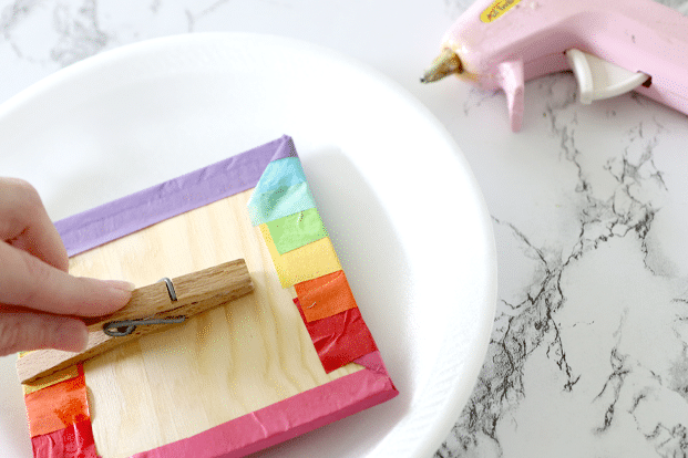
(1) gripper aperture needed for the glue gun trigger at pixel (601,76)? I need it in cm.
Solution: 1.6 centimetres
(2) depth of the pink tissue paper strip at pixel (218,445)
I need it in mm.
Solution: 318 millimetres
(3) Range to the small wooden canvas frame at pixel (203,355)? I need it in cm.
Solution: 33.2 centimetres
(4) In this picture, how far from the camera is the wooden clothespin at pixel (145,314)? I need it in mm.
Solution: 325 millimetres
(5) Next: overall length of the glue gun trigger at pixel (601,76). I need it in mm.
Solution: 28 millimetres
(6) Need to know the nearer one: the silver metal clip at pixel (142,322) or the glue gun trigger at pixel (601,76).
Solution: The silver metal clip
